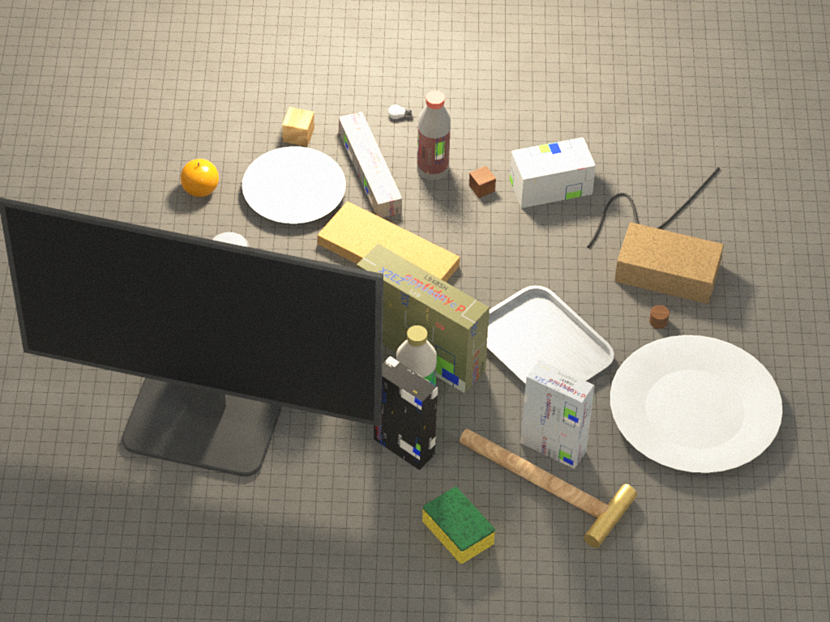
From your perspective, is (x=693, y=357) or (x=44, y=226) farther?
(x=693, y=357)

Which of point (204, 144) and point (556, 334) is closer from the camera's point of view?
point (556, 334)

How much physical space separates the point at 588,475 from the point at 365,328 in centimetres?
46.5

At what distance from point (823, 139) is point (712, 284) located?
1.418ft

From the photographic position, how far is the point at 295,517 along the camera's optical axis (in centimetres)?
362.9

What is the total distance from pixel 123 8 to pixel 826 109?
49.00 inches

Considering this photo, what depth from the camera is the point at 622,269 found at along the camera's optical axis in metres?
3.90

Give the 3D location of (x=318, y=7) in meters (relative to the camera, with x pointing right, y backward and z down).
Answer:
(-0.171, -4.321, -0.539)

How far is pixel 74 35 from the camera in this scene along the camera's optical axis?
4265 millimetres

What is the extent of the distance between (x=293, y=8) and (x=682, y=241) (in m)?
0.87

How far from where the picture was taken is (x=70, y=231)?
3.45 m

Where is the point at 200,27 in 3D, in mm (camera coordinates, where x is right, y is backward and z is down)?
(-377, -4284, -500)

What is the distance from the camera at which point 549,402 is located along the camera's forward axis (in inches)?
142.01

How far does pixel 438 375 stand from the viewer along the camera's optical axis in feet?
12.45

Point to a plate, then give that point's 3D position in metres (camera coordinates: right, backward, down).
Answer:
(293, 185), at (-0.201, -4.046, -0.210)

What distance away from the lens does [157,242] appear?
134.67 inches

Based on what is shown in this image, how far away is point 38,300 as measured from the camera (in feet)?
11.79

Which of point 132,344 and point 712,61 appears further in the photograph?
point 712,61
